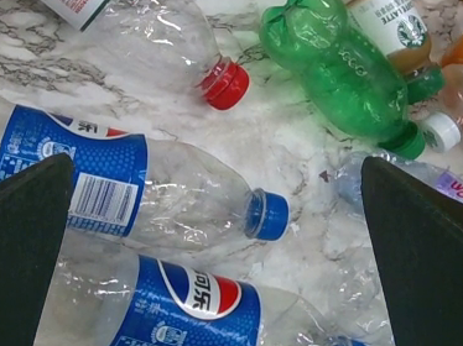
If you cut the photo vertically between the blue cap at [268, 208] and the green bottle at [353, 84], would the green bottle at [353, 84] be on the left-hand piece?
no
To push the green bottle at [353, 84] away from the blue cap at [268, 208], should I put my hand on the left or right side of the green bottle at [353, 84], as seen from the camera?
left
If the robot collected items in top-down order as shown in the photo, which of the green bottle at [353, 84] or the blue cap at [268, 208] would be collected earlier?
the green bottle
